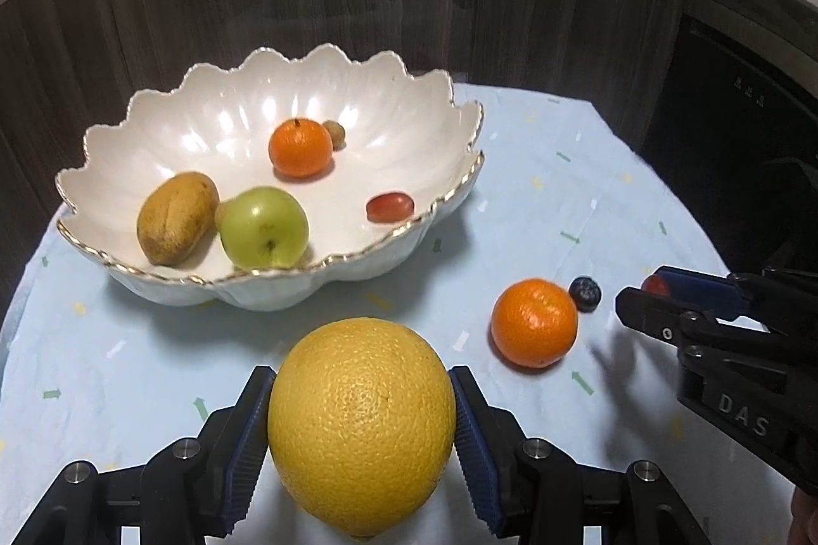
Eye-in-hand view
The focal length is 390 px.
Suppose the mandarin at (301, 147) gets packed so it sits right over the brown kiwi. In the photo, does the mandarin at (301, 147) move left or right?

Left.

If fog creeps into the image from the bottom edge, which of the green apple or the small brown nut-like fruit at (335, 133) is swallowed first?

The green apple.

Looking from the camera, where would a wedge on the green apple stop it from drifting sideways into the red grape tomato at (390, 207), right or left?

Right.

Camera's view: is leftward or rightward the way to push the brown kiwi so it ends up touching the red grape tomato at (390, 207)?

Rightward.

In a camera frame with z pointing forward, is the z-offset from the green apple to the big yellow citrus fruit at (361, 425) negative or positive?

Negative.

